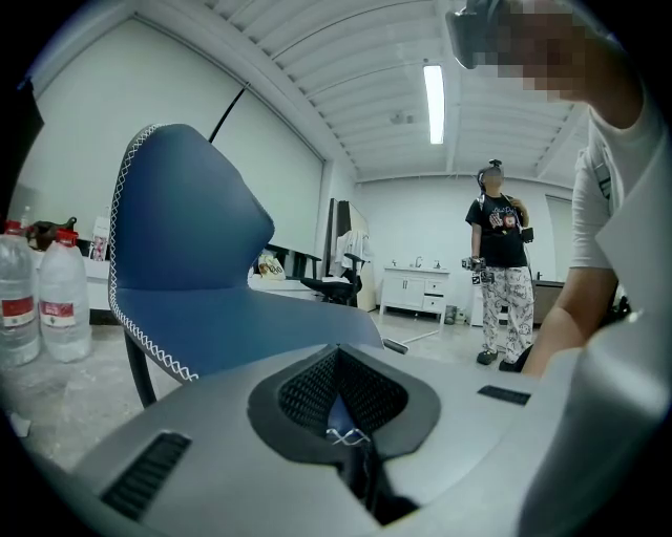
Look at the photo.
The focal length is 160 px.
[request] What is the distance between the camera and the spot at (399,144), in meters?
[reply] That's 2.275 m.
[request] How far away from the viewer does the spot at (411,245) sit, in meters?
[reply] I'd estimate 2.837 m.
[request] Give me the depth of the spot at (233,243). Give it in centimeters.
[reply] The depth is 41.8 cm.
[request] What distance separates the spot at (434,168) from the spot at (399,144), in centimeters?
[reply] Looks like 89.4 cm.
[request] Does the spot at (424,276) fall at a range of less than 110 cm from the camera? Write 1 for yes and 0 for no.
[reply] 0
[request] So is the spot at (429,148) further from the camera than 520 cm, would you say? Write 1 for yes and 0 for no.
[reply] 0
